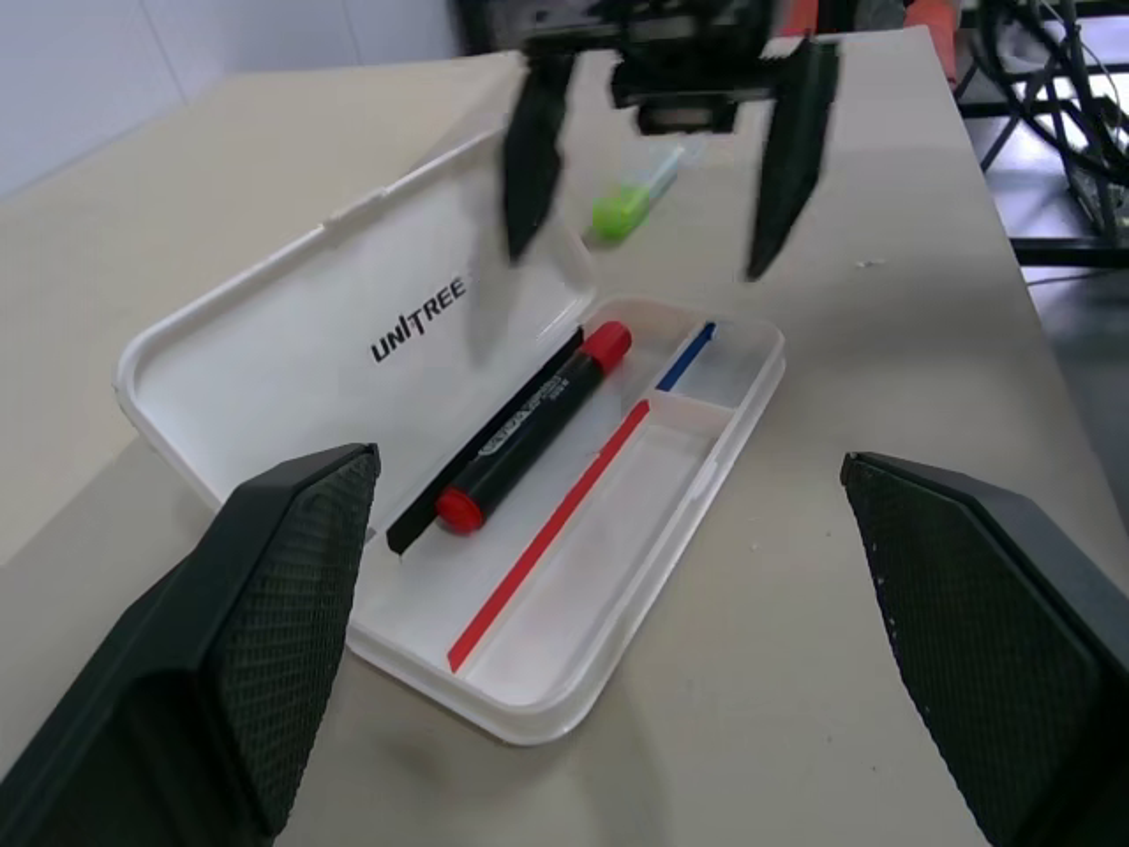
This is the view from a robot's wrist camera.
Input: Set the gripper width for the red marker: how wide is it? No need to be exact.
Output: 18 mm
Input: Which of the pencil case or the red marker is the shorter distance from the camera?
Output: the pencil case
